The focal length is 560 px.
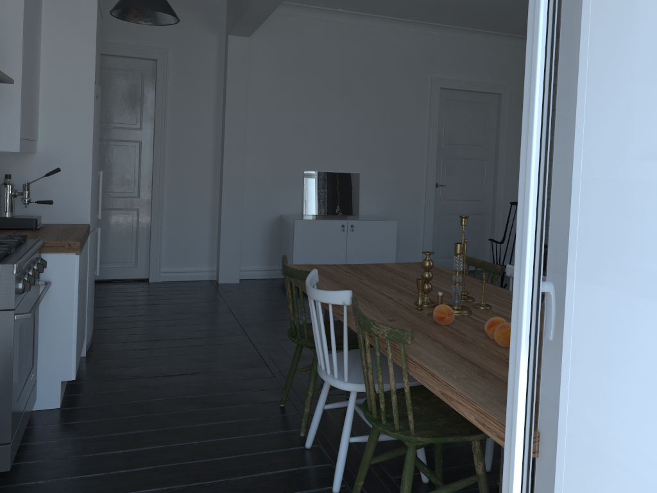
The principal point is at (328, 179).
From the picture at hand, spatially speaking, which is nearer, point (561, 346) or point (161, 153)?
point (161, 153)

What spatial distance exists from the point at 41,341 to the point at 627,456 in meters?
14.6

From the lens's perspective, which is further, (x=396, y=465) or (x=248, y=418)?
(x=248, y=418)

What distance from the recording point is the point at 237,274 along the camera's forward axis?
6.13 metres

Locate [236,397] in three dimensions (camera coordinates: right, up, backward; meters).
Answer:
(-0.52, -1.23, -3.20)

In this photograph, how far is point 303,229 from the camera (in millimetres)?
5974

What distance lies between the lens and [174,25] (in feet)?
19.6

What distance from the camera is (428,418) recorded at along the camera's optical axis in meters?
2.04

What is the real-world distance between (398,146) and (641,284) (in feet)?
35.9

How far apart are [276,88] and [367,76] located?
114 cm

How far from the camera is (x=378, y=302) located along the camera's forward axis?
2618 millimetres

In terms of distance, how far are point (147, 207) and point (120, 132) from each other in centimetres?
83

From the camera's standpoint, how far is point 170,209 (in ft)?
19.9

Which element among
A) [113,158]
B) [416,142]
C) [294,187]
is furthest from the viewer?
[416,142]

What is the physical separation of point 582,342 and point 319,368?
1380 centimetres

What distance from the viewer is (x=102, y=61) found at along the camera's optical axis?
5814 millimetres

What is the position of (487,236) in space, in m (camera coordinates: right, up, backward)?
(2.11, -0.76, -7.48)

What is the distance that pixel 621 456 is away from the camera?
43.6 feet

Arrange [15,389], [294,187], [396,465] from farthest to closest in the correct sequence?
[294,187] → [396,465] → [15,389]

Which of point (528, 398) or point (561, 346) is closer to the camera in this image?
point (528, 398)

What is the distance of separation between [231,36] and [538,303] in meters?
11.6

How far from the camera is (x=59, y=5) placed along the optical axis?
3589 mm

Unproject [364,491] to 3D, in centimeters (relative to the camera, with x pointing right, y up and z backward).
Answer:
(15, -129, -233)
